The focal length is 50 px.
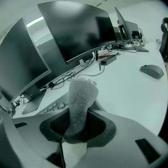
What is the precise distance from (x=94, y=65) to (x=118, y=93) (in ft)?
0.98

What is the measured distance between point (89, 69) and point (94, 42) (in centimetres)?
17.4

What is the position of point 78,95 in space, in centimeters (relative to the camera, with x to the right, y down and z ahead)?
(-1.0, 2.3, 9.8)

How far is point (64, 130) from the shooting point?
7.5 cm

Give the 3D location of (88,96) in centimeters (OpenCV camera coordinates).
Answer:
(0.8, 2.5, 10.0)

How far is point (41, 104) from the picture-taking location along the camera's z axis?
8.62 inches

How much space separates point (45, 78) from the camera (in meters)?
0.43

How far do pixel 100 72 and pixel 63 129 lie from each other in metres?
0.28

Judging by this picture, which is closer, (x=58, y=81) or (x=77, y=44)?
(x=77, y=44)

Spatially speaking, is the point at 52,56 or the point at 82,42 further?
the point at 52,56

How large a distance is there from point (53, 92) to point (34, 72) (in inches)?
6.01

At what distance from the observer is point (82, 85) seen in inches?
4.29

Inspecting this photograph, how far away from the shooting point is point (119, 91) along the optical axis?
5.65 inches

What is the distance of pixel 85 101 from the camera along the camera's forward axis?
0.315 ft

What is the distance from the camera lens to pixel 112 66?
0.900 ft

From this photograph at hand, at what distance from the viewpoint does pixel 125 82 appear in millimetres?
159

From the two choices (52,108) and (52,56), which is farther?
(52,56)
